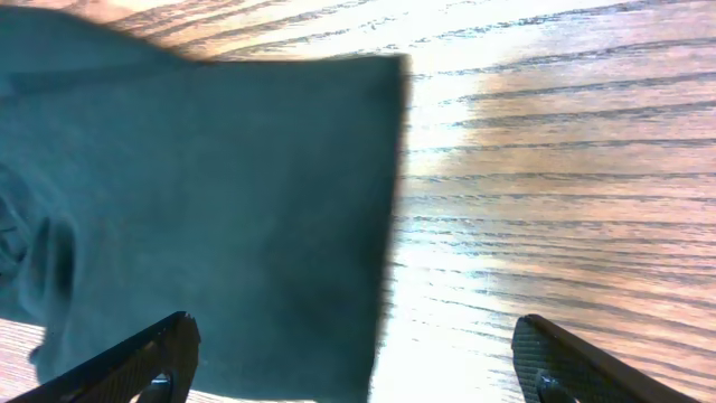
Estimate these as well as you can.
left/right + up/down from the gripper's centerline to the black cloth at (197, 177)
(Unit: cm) Left by 7.2 centimeters, up by 1.2 centimeters.
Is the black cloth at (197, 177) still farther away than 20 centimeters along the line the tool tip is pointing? No.
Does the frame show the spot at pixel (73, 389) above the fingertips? No.
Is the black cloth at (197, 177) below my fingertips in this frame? No.
